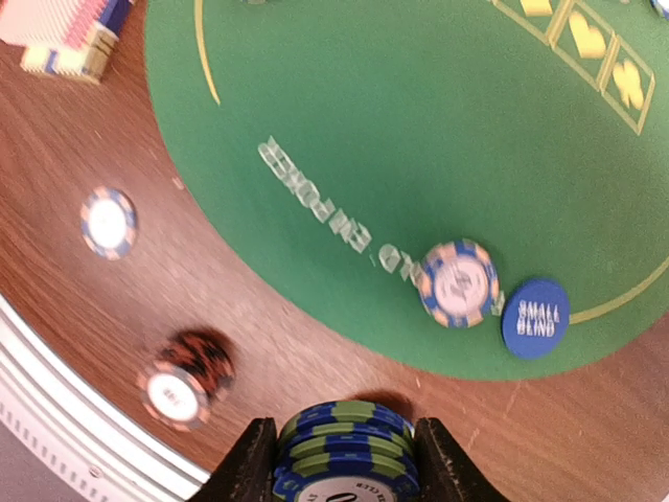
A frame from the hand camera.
Comparing how far the pink-and-blue chip at pixel [457, 283] and point [555, 413] are from the camera, the nearer is the pink-and-blue chip at pixel [457, 283].
The camera sees the round green felt mat at pixel [418, 137] at a depth of 17.4 centimetres.
The camera's distance to the blue-and-white chip at pixel [108, 222] comes out to 17.5 centimetres.
The 3D distance between the pink-and-blue chip at pixel [457, 283] and the blue-and-white chip at pixel [108, 222] comes to 19.4 centimetres.
Point [635, 360] and the round green felt mat at pixel [418, 137] are 23.4 centimetres apart.
The actual distance between point [180, 98] and point [555, 413] is close to 31.1 centimetres.
The scene depth at point [414, 166] is 17.6 centimetres.
From the look of it, point [180, 98] is 16.9 centimetres from the camera.
